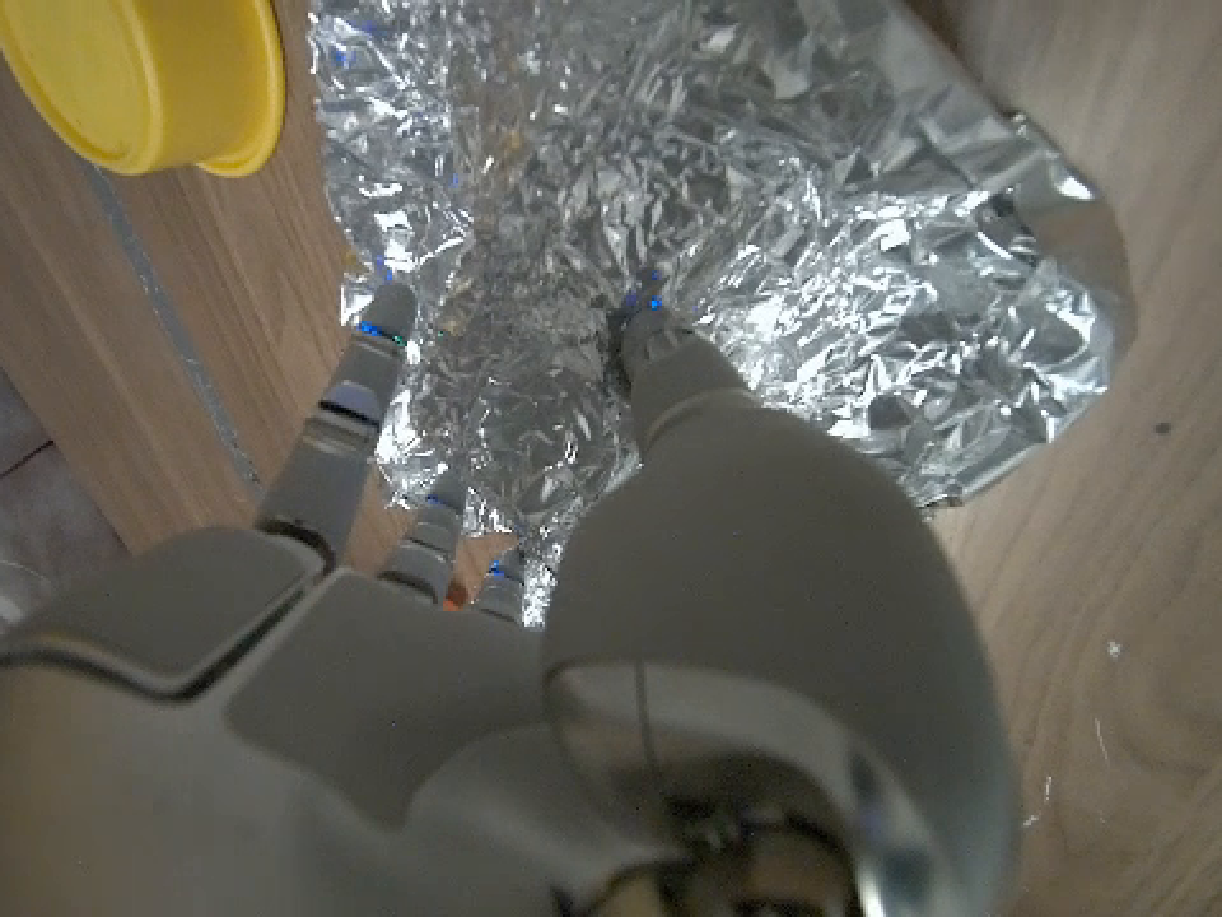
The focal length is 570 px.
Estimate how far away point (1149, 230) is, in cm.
11.8
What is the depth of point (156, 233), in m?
0.269
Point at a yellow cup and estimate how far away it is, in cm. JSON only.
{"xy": [138, 82], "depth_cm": 16.4}
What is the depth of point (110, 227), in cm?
28.3
